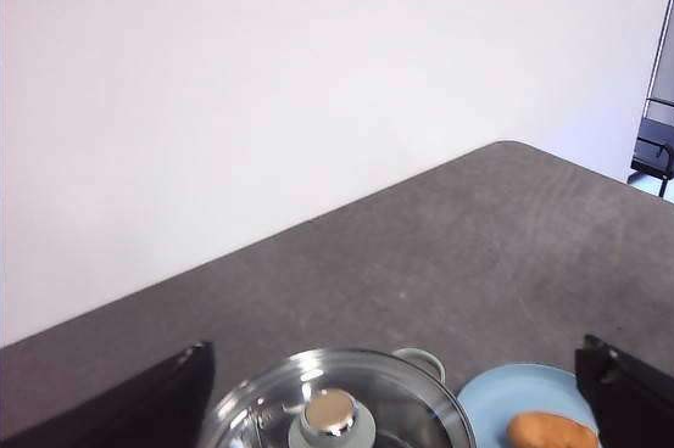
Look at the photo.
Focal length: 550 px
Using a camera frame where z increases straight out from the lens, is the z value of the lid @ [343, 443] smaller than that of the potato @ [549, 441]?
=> no
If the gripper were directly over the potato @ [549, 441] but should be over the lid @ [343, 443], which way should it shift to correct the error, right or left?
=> left
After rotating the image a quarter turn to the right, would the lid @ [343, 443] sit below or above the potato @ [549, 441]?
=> above
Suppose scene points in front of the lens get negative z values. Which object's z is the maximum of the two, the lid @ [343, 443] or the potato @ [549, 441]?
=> the potato
